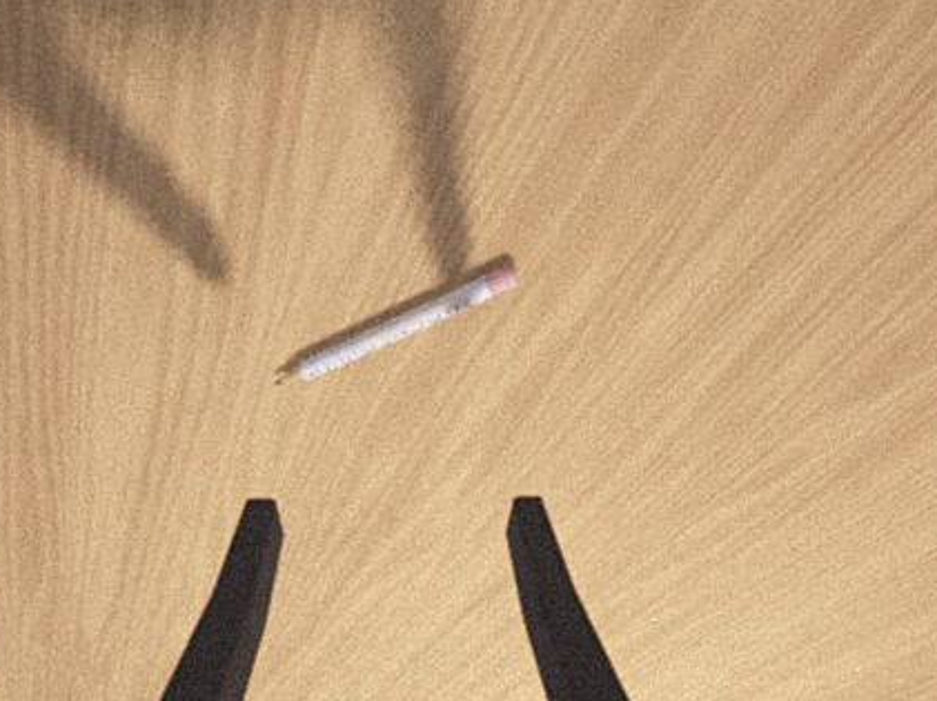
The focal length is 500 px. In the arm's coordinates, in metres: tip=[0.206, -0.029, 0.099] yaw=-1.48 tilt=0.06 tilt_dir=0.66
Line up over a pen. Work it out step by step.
Pen: at (406, 323)
Where the gripper would land: (401, 375)
Offset right in the image ≈ 0.002 m
Offset up in the image ≈ 0.028 m
Image right, in the arm's axes = (cos(yaw), sin(yaw)) = (cos(-1.48), sin(-1.48)) = (0.091, -0.996)
Image up, in the arm's axes = (-sin(yaw), cos(yaw)) = (0.996, 0.091)
Move = offset right × image right + offset up × image up = 0.002 × (0.091, -0.996) + 0.028 × (0.996, 0.091) = (0.028, 0.001) m
New position = tip + move = (0.206, -0.029) + (0.028, 0.001) = (0.234, -0.028) m
Length of the move = √(0.028² + 0.001²) = 0.028 m
Lined up before the move (within 0.02 m)? 0.028 ≥ 0.02, so no
